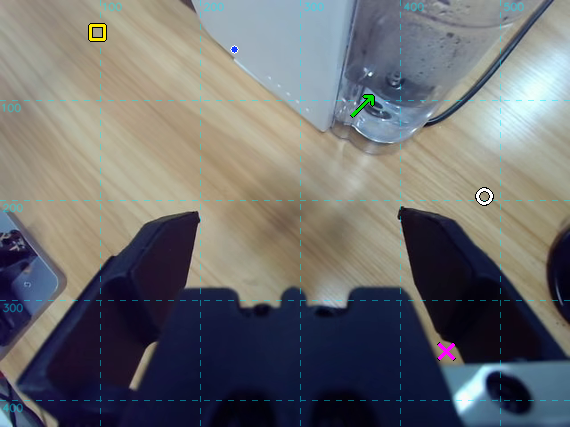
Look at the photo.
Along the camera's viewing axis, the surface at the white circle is 24.6 cm out.
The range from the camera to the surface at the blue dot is 26.2 cm.
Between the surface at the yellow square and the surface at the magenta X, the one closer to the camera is the surface at the magenta X.
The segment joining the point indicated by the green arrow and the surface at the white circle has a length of 15.1 cm.
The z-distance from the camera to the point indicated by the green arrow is 18.6 cm.
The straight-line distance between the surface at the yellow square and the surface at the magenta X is 48.0 cm.
